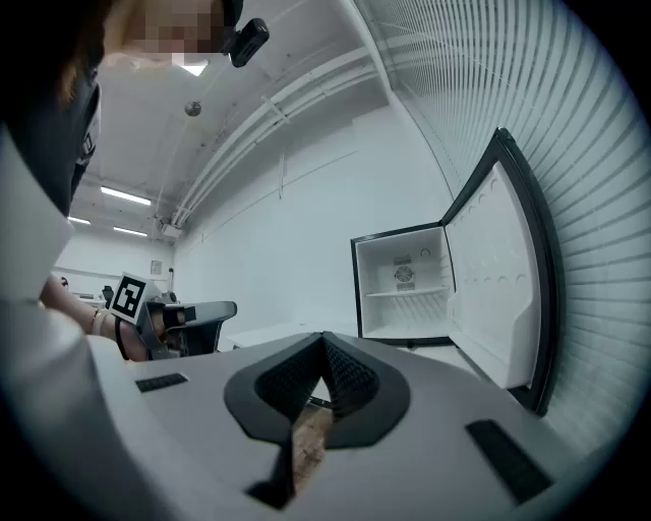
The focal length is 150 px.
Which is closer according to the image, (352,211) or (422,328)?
(422,328)

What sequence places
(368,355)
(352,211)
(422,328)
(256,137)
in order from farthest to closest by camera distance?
(256,137) → (352,211) → (422,328) → (368,355)

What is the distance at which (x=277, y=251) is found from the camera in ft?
5.00

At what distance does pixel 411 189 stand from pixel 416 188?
35 mm

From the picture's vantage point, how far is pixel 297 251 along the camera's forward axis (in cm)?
137.1

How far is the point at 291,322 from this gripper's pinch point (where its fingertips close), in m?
1.31

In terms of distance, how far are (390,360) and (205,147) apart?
13.739ft

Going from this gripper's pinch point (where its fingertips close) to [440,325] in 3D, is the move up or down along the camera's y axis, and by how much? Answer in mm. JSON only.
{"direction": "down", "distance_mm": 247}

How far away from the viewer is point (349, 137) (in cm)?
126.3

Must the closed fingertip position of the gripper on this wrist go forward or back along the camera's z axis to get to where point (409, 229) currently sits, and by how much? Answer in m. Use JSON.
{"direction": "forward", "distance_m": 0.476}

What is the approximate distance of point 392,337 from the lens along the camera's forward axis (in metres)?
0.56

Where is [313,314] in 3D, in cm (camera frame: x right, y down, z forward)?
(-8.7, 44.7, 118.6)

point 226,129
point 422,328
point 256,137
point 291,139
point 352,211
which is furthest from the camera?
point 226,129

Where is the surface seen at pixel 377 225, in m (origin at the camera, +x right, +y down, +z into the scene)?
(0.365, -0.231, 1.011)

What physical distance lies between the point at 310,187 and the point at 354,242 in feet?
3.23

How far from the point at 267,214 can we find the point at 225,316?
173.2cm

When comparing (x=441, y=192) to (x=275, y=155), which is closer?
(x=441, y=192)

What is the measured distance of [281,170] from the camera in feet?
5.64

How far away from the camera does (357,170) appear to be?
45.58 inches

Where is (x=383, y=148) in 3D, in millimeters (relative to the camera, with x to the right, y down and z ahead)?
(483, -905, 1050)

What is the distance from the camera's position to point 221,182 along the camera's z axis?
9.830ft

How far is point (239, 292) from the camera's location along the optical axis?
5.998ft

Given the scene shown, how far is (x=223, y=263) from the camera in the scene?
2198 millimetres

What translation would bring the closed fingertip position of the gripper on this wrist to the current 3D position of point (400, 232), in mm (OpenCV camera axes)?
(322, -164, 492)

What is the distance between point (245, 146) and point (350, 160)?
142.3cm

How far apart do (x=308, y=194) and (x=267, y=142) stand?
1743 millimetres

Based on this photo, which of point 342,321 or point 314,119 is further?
point 314,119
